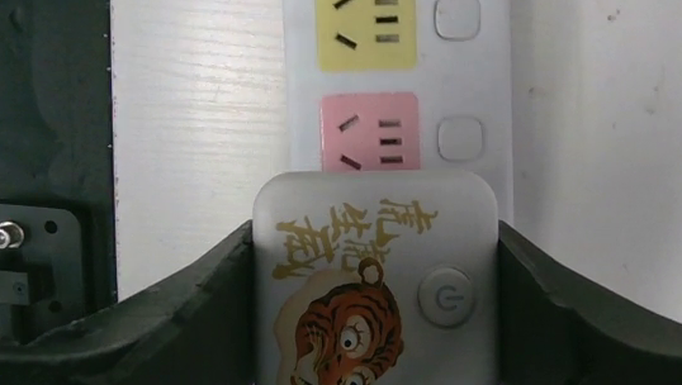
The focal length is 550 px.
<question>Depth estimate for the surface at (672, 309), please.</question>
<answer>Around 0.235 m</answer>
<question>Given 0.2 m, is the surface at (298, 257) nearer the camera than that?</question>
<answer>Yes</answer>
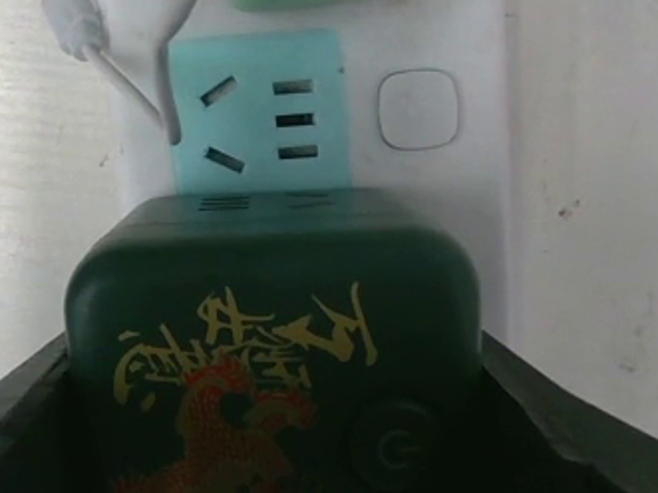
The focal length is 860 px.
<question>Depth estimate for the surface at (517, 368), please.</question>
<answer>Around 0.122 m</answer>
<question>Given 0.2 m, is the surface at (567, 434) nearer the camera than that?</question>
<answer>Yes</answer>
